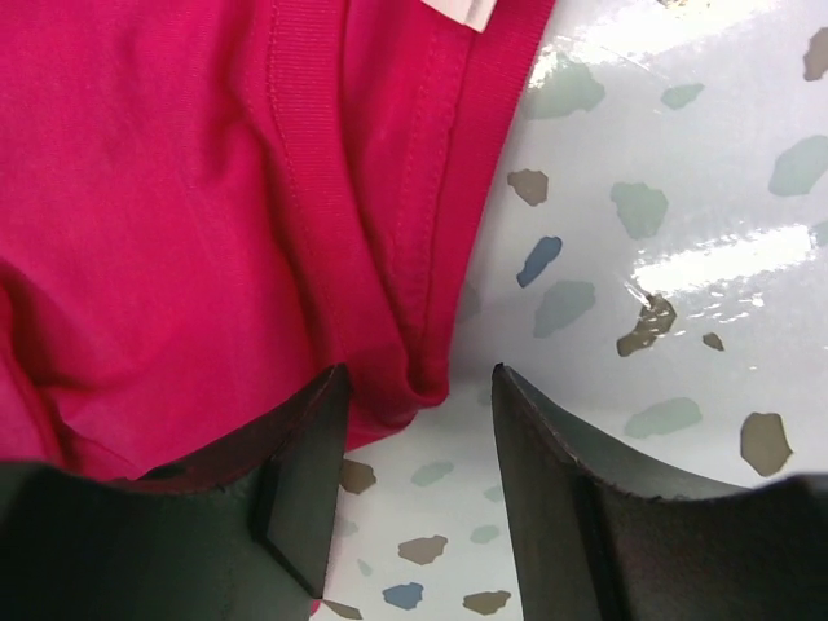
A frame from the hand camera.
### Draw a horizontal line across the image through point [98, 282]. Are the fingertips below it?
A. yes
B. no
A

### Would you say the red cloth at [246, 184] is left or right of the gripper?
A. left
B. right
A

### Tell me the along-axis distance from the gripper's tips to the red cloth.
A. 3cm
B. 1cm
A

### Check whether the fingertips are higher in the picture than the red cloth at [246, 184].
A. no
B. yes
A

